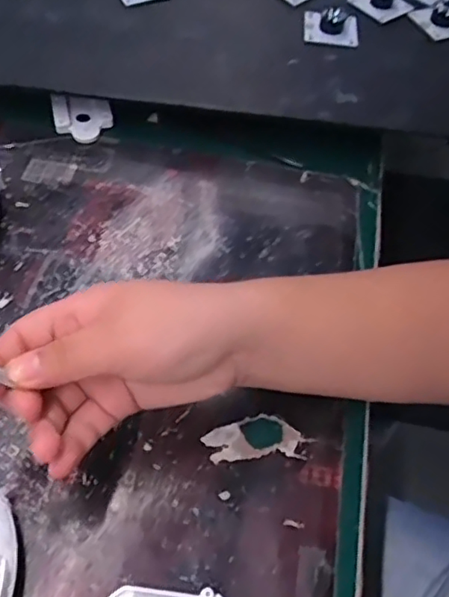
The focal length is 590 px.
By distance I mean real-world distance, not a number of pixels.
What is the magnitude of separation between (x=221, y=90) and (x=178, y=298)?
23.6 centimetres

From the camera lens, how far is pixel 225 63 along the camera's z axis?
46.2cm

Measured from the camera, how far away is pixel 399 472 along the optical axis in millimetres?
814

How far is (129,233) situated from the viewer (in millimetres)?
406

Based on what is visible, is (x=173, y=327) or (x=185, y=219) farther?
(x=185, y=219)

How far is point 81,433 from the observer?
10.91 inches

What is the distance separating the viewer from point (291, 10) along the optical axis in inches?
20.18

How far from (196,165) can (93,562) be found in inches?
11.12

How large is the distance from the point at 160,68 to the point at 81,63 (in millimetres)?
61

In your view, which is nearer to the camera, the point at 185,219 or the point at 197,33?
the point at 185,219

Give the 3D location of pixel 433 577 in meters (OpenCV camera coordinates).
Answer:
(0.164, 0.219, 0.472)

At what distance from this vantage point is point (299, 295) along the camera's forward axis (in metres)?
0.300

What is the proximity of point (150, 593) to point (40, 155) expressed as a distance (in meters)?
0.317

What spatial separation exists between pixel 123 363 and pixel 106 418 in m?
0.042

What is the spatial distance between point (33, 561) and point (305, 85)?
370mm

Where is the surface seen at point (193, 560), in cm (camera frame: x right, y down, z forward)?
(-1.5, 12.9, 29.7)

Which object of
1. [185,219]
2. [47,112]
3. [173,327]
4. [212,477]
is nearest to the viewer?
[173,327]

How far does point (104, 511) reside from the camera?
307mm

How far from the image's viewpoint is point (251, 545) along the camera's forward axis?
303 millimetres

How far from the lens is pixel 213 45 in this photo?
473 mm

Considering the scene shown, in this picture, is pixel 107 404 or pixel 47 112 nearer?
pixel 107 404

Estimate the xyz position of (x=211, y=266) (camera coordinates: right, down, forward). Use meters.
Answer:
(-0.008, -0.022, 0.394)

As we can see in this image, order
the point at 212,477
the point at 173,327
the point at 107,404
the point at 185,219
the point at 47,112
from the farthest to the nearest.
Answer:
the point at 47,112 → the point at 185,219 → the point at 212,477 → the point at 107,404 → the point at 173,327
